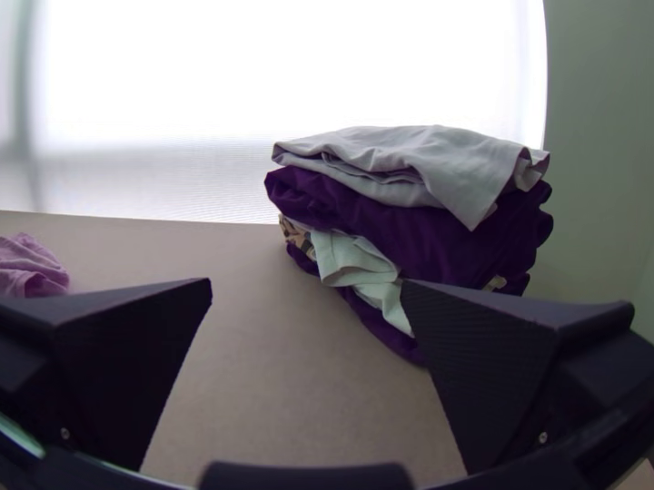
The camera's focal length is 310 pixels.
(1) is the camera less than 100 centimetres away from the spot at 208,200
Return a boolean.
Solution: True
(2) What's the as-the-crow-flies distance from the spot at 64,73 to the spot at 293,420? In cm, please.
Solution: 85.4 centimetres.
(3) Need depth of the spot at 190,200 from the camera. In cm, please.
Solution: 63.1 centimetres.
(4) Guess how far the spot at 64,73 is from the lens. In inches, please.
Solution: 18.3 inches.
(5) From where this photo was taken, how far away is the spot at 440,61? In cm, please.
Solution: 55.3 centimetres.
